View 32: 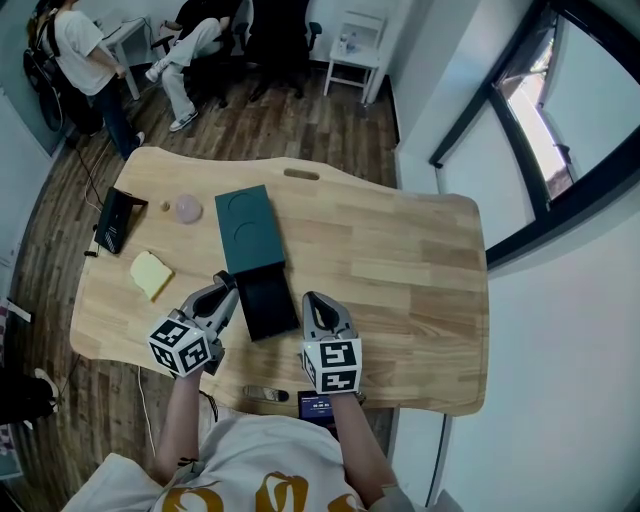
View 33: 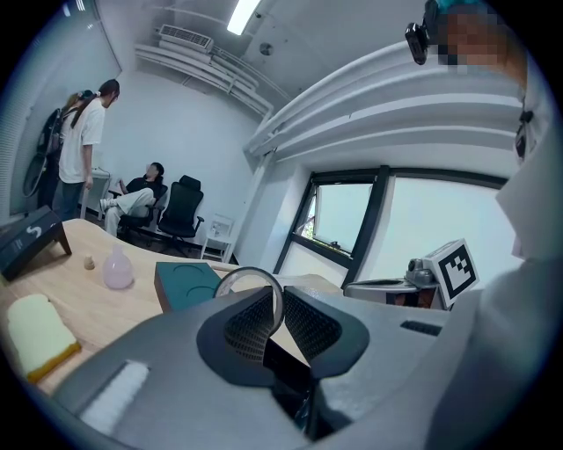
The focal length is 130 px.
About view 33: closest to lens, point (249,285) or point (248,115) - Point (249,285)
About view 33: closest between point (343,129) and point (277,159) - Point (343,129)
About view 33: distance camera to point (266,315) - 0.09m
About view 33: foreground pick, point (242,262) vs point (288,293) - Point (288,293)
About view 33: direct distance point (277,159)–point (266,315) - 2.40m
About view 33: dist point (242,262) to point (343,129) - 2.21m
